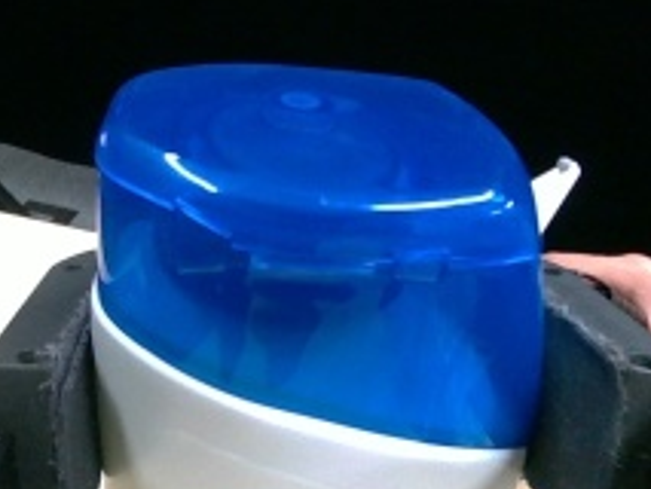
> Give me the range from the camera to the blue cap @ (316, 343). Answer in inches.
~2.7 inches
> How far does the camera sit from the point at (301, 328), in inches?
~2.6 inches
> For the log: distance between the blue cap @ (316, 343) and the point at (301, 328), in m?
~0.002 metres
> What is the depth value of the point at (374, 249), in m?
~0.065 metres
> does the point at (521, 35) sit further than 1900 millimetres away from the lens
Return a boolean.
false
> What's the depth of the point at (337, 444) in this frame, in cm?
~7.0 centimetres
